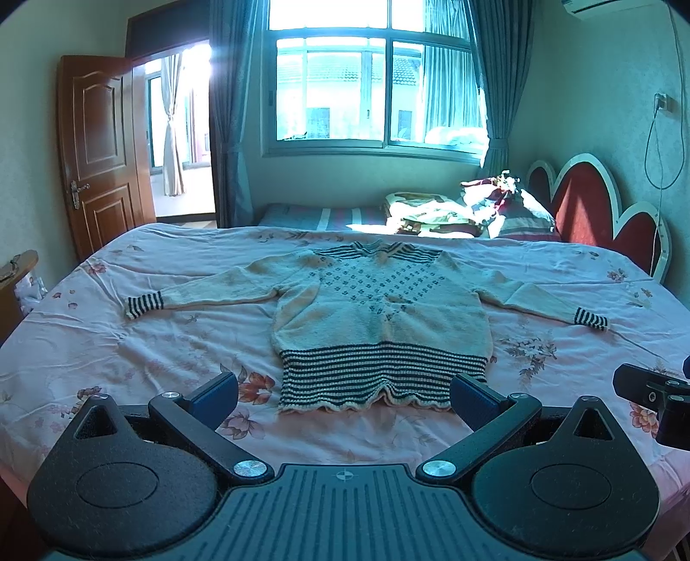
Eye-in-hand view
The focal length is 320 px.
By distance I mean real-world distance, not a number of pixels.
[INFO] direct distance the spot at (494, 51)–the spot at (313, 208): 1.84 meters
[INFO] distance camera to the spot at (313, 208): 2.24 meters
[INFO] the spot at (494, 51) distance from lens: 1.62 meters
[INFO] further back: the spot at (566, 283) or the spot at (213, 330): the spot at (566, 283)
[INFO] line length the spot at (213, 330) to the spot at (201, 47): 2.59 meters
